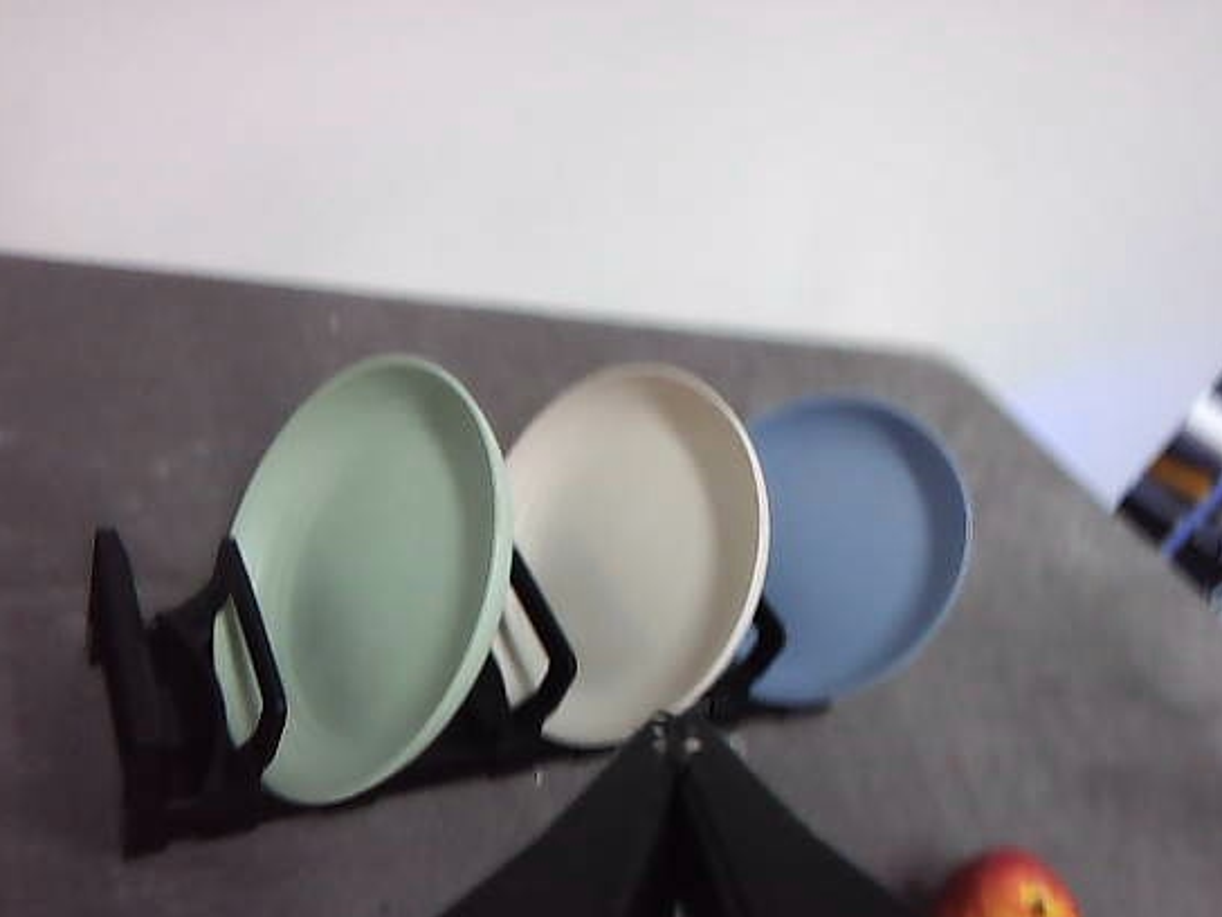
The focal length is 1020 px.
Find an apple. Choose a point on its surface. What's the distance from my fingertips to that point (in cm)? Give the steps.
Where the fingertips would meet: at (674, 746), depth ≈ 13.3 cm
Apple: at (1000, 897), depth ≈ 50.7 cm
Ahead = object depth - fingertip depth = 50.7 - 13.3 = 37.4 cm
Right of the fingertips ≈ 16.1 cm
Down from the fingertips ≈ 15.0 cm
Total distance = sqrt(ahead^2 + right^2 + down^2) = sqrt(37.4^2 + 16.1^2 + 15.0^2) = 43.4 cm
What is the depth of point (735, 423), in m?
0.483
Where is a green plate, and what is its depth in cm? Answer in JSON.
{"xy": [376, 518], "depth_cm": 47.9}
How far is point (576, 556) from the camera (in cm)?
55.2
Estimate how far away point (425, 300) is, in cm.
83.9
